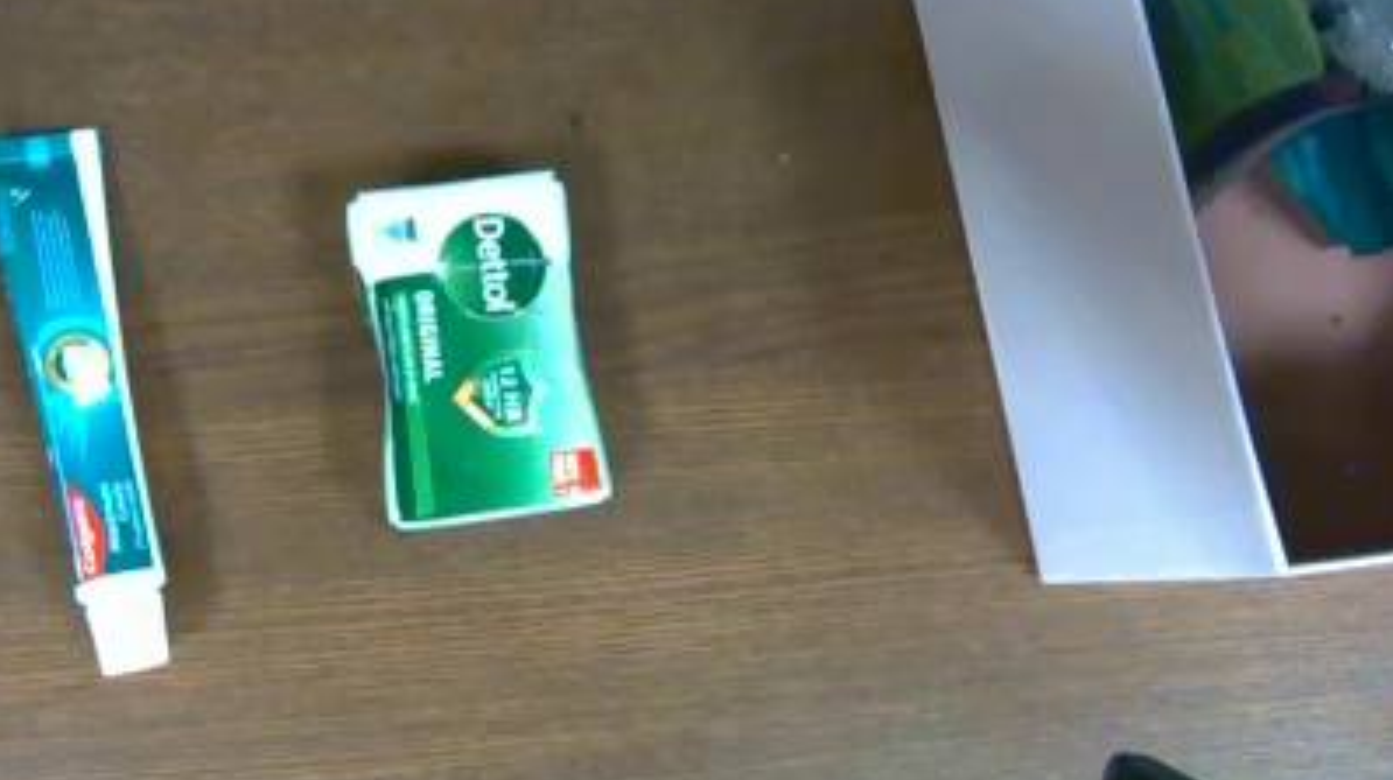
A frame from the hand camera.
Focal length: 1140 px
Prompt: need width of the green-and-white Dettol pack
Reply in plain English.
Response: To fit around the green-and-white Dettol pack, the fingers should spread 4.9 cm.

Prompt: Okay, and how long is the green-and-white Dettol pack? Reply in plain English.
Response: The longest measurement of the green-and-white Dettol pack is around 8.5 cm.

Prompt: How far does the green-and-white Dettol pack lie from the point of view of this shot? Reply in plain English.
Response: The green-and-white Dettol pack is at a depth of 28.6 cm.

